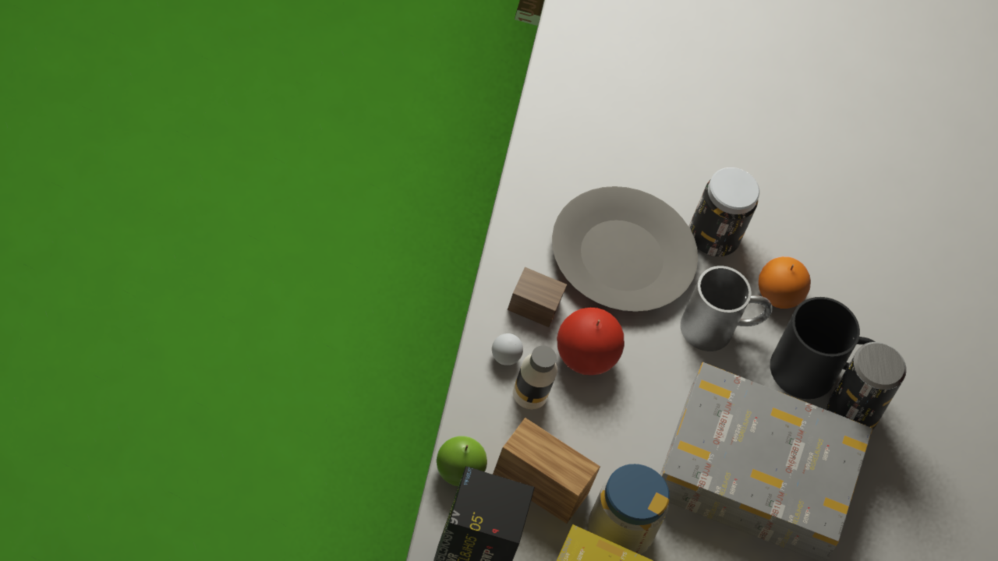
### How much distance lies between the mug @ (720, 308) and the block @ (536, 297), point to point? No need to be exact. Tell me briefly.
0.2 metres or so.

### Let me check the distance from the jar @ (631, 507) to point (921, 474). No need to be exact. Answer in a sentence.
That's roughly 0.4 metres.

### How far into the scene is the block @ (536, 297), counting from the camera? No need to be exact. Answer in a sentence.
I'd say 3.2 metres.

### Say how far point (450, 468) is from point (762, 464). No need to be exact. Answer in a sentence.
I'd say 0.4 metres.

### Find the depth of the mug @ (720, 308). No need to be exact. Tell me briefly.
About 3.2 metres from the camera.

### distance from point (901, 357) to point (720, 342)? No need to be exact. Tell me briefly.
About 0.2 metres, straight-line.

### Compare point (617, 25) with point (486, 558): which one is closer to the camera? Tell me briefly.
Going with point (486, 558).

